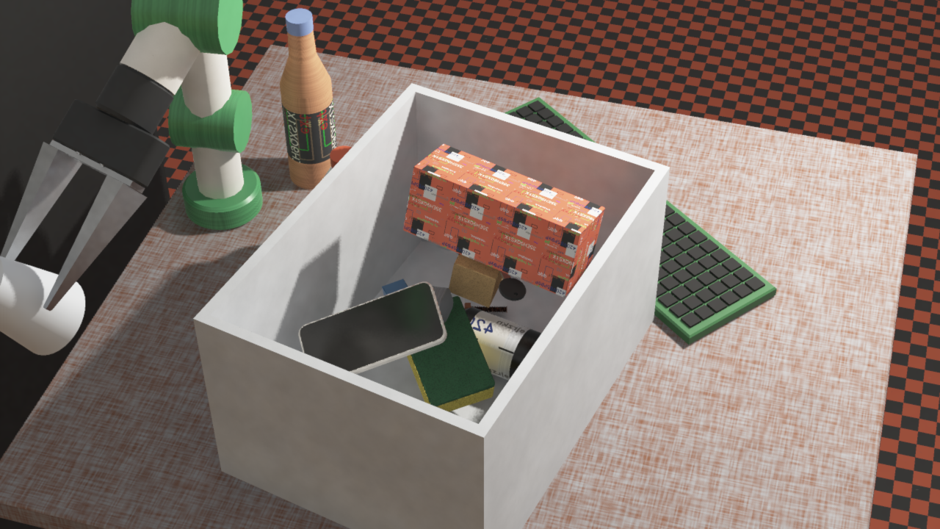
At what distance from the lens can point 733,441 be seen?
5.219 ft

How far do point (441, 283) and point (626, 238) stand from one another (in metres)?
0.313

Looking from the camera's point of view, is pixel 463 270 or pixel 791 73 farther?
pixel 791 73

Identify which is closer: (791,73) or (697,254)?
(697,254)

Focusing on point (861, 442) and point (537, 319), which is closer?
point (861, 442)

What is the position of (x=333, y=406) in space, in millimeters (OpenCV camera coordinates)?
(-122, 128, 1394)

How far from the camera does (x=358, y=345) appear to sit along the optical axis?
1.523 m

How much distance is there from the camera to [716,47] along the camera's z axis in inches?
135.53

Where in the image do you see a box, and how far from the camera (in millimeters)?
(502, 219), 1510 millimeters

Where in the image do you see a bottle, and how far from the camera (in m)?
[306, 104], 1.792 m

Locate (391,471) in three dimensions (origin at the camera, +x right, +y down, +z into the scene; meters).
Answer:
(-0.071, 0.188, 1.414)

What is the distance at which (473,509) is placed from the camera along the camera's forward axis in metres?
1.388

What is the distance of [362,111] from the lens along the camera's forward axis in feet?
6.533

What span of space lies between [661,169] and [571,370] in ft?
0.761

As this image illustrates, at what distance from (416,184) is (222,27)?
0.972 feet

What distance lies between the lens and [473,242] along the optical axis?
1.538m

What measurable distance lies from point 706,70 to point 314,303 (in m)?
1.954

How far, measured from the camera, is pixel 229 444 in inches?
60.13

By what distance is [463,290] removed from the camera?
1.574 metres
